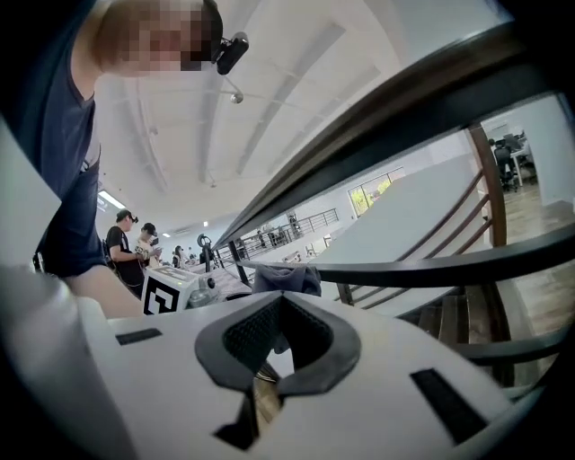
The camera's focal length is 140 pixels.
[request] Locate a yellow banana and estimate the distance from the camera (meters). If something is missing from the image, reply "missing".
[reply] missing
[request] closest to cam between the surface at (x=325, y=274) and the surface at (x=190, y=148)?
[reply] surface at (x=325, y=274)
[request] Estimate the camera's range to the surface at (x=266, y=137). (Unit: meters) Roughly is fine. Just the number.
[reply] 3.7
